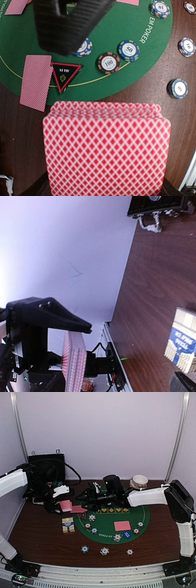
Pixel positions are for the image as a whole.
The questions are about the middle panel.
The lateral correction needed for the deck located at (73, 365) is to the left.
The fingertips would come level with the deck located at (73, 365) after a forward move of 0.028 m.
